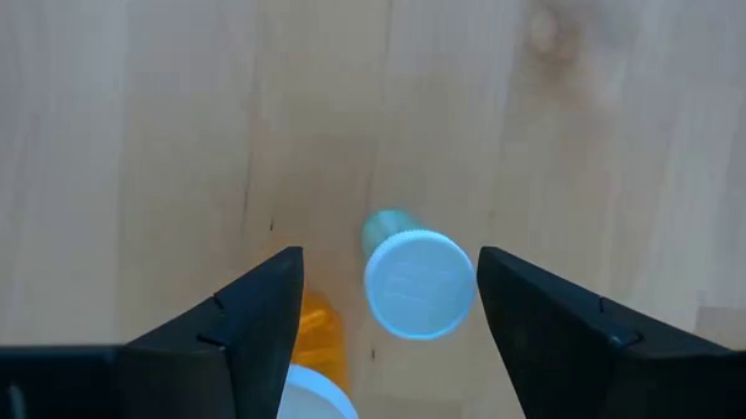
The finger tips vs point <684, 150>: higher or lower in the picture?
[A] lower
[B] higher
[A] lower
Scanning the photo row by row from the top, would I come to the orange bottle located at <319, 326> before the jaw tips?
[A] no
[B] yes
[A] no
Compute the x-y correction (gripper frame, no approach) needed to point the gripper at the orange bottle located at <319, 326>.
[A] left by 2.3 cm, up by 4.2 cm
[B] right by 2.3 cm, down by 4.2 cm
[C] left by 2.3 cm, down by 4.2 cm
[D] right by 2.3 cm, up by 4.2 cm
[C] left by 2.3 cm, down by 4.2 cm
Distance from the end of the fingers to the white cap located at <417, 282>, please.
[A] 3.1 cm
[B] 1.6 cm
[B] 1.6 cm
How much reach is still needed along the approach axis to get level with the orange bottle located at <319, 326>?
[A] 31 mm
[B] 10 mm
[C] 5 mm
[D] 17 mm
[A] 31 mm
